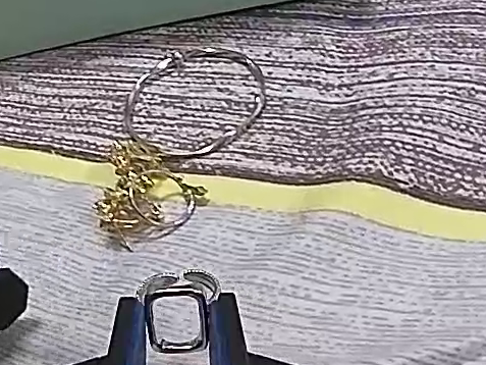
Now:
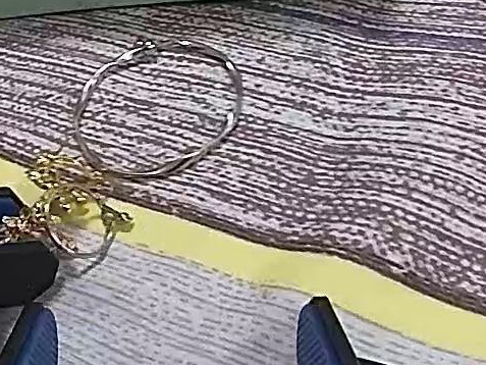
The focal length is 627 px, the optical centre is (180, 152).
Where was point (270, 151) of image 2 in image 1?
[288, 119]
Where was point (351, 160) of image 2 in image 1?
[354, 115]
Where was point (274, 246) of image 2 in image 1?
[303, 184]
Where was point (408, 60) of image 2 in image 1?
[389, 37]
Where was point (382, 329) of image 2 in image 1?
[399, 231]
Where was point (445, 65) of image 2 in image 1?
[420, 36]
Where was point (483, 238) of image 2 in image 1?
[469, 155]
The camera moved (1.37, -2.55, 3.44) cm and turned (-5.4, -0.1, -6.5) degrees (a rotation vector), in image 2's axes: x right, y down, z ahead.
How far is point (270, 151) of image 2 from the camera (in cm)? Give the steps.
Same point in image 1: (288, 119)
Lens distortion: small
Corrected for the turn = (288, 119) rotated by (5.4, 0.1, 6.5) degrees = (296, 72)
Disparity in y = 72 - 151 = -79 px
Pixels from centre = 72 - 152 = -80 px
Depth = (focal length * move down - pixels from centre * move ahead) / disparity = (627 * (-2.55) - (-80) * 3.44) / (-79) = (-1598.85 - (-275.2)) / (-79) = -1323.65 / (-79) = 16.8 cm
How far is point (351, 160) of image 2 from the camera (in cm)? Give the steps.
Same point in image 1: (354, 115)
Lens distortion: small
Corrected for the turn = (354, 115) rotated by (5.4, 0.1, 6.5) degrees = (363, 76)
Disparity in y = 76 - 160 = -84 px
Pixels from centre = 76 - 152 = -76 px
Depth = (focal length * move down - pixels from centre * move ahead) / disparity = (627 * (-2.55) - (-76) * 3.44) / (-84) = (-1598.85 - (-261.44)) / (-84) = -1337.41 / (-84) = 15.9 cm
